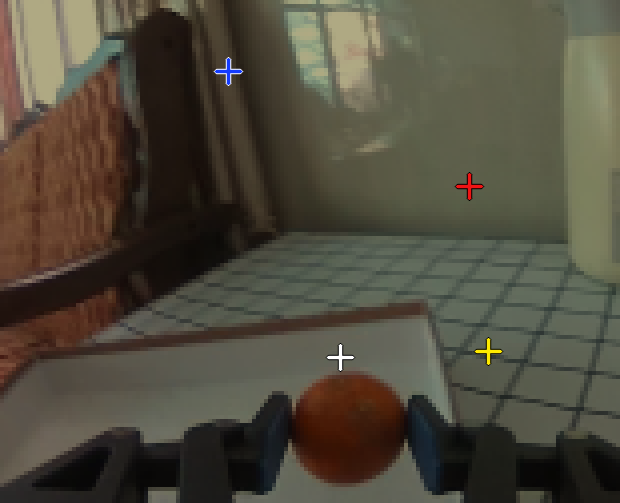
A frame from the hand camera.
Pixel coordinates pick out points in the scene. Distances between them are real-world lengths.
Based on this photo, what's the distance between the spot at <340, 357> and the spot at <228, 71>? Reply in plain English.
roughly 553 mm

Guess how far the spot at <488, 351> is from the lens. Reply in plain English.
I'd say 311 mm.

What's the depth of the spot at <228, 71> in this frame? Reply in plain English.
The depth is 706 mm.

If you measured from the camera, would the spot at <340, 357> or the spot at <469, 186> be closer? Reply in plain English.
The spot at <340, 357>, it seems.

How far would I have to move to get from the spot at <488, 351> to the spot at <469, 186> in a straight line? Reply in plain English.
That's roughly 298 mm.

